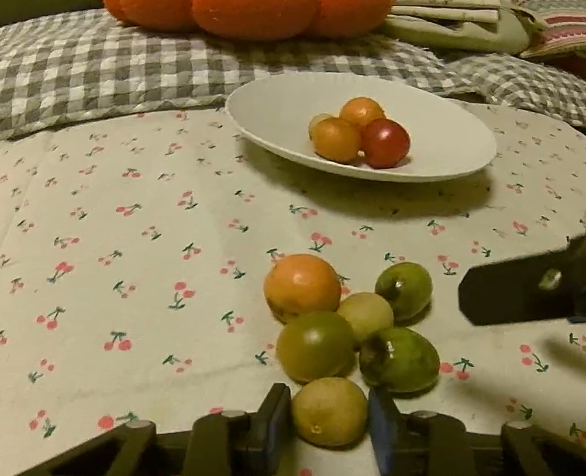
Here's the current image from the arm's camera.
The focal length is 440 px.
What distance separates the small round yellow fruit seen at <329, 411> from the camera?
a. 23.9 centimeters
b. 13.8 centimeters
b
70 centimeters — is the white ribbed plate seen at <446, 133> closer than that to the camera?
a. No
b. Yes
b
Is the spot at <172, 166> farther from the camera than the spot at <52, 263>?
a. No
b. Yes
b
Quick one: depth of the spot at <497, 109>?
a. 45.7 centimeters
b. 12.9 centimeters
c. 19.7 centimeters
d. 30.0 centimeters
a
How far from the small round yellow fruit seen at <329, 411> is the white ribbed plate seen at <446, 133>?
a. 134.8 centimeters
b. 13.1 centimeters
c. 61.9 centimeters
d. 28.4 centimeters
d
Give me the range from the camera to the spot at <354, 323>.
a. 2.5 centimeters
b. 9.3 centimeters
c. 17.8 centimeters
d. 4.8 centimeters
c
Nearer to camera: the spot at <189, 60>, or the spot at <40, 364>?
a. the spot at <40, 364>
b. the spot at <189, 60>
a
How far does the spot at <319, 368> lie from the point of view of this shot?
a. 16.2 centimeters
b. 10.6 centimeters
c. 4.5 centimeters
d. 6.9 centimeters
a
